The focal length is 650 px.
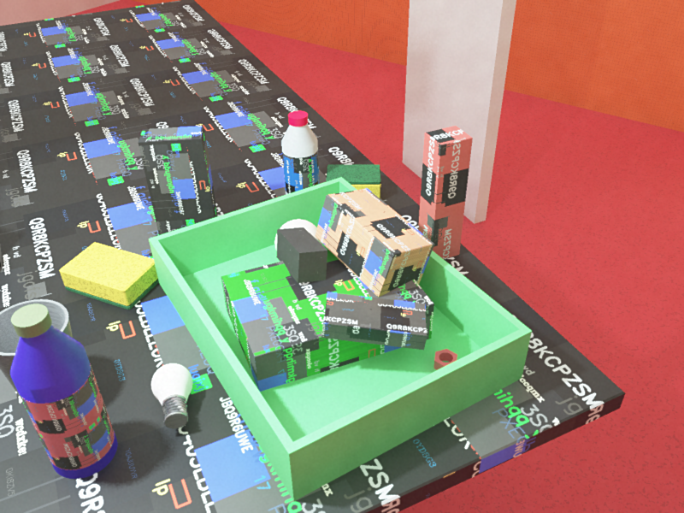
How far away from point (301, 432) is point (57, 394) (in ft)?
0.812

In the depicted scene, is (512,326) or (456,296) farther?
(456,296)

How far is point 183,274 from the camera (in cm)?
91.1

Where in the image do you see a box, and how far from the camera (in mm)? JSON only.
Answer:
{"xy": [178, 176], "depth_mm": 905}

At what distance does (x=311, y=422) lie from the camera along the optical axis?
705mm

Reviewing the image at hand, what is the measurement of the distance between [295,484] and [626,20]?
2566 millimetres

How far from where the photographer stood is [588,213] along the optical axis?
219.5 centimetres

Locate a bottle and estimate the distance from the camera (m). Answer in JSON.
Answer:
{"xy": [299, 154], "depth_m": 1.010}

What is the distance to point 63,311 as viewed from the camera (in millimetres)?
700

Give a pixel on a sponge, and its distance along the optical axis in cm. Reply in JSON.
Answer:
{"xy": [110, 275], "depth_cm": 86.6}

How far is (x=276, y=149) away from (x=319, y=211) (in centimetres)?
28.7

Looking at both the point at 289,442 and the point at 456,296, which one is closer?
the point at 289,442

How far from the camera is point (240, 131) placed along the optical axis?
1.286m

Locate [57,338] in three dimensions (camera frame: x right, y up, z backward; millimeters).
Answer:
(-256, -73, -585)

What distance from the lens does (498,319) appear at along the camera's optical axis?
74.1 centimetres

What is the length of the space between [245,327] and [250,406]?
0.112 metres

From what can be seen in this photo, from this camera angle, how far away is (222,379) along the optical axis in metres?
0.740

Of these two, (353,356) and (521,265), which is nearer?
(353,356)

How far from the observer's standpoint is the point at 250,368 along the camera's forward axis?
76.8cm

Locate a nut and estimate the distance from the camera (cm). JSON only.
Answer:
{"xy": [444, 356], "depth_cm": 77.3}

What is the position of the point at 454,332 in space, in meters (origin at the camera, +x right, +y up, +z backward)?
(0.141, -0.095, -0.815)
